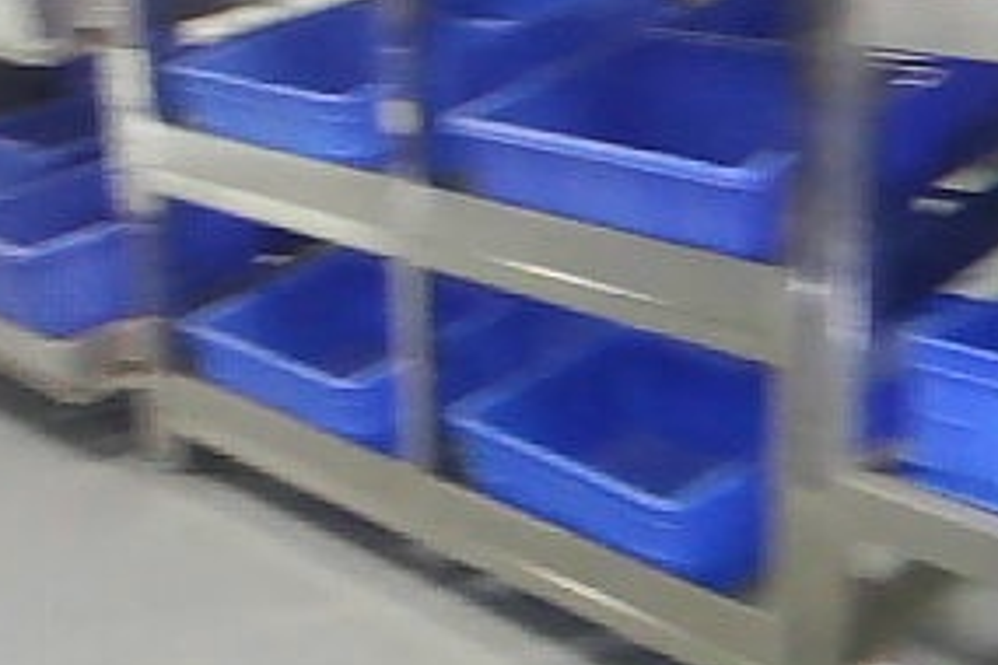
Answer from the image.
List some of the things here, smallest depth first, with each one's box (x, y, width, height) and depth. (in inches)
blue plastic bin: [452, 332, 315, 260]; 88.7 in
blue plastic bin: [179, 248, 402, 204]; 103.4 in
blue plastic bin: [158, 203, 126, 115]; 105.4 in

